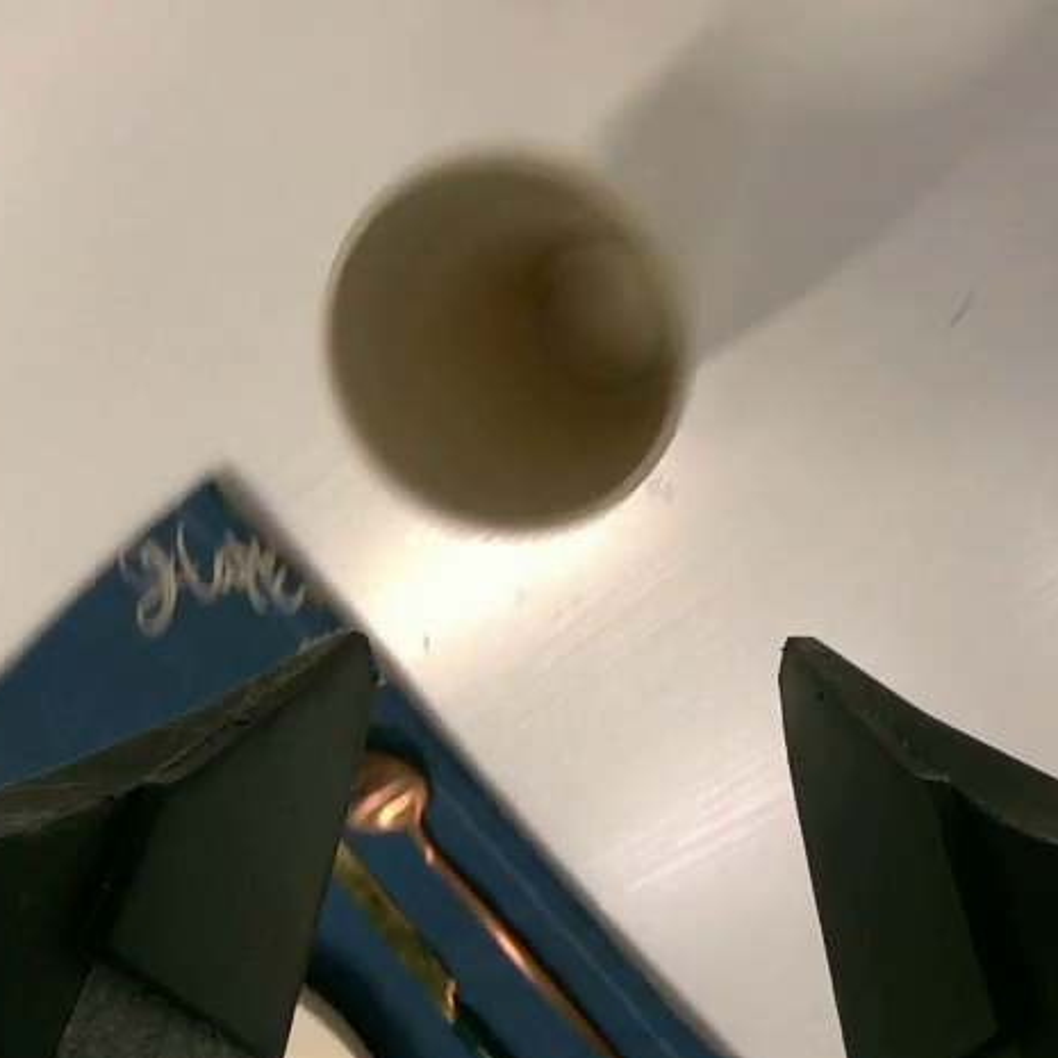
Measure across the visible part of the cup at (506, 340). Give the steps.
Actual size ≈ 8.3 cm
Opposite edges: (469, 152), (543, 525)
Size in pixels = √((543 - 469)² + (525 - 152)²) = 380 px
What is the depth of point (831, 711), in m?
0.115
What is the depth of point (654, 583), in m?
0.345
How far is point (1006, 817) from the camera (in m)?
0.075
